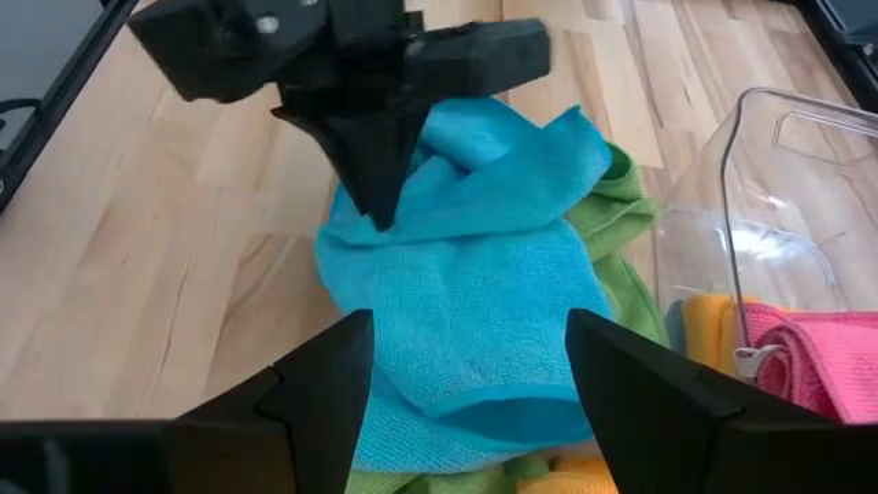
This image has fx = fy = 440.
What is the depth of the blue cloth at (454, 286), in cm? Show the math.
Real span: about 14.6 cm
Edges: (325, 286), (598, 286)
Span in the image = 598 - 325 = 273 px
Distance from the camera = focal length * real span / span in the image = 440 * 14.6 / 273 = 23.5 cm
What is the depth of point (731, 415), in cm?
5.8
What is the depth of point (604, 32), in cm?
46.5
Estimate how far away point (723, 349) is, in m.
0.231
